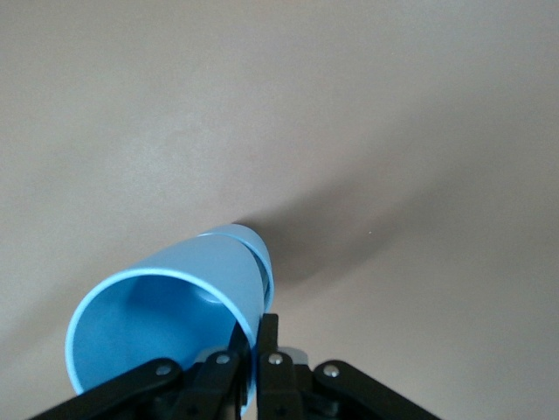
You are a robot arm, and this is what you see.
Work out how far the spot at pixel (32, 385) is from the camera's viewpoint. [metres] 0.362 metres
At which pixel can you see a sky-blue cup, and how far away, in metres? (166, 305), 0.183 metres
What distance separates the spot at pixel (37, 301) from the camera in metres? 0.350 metres
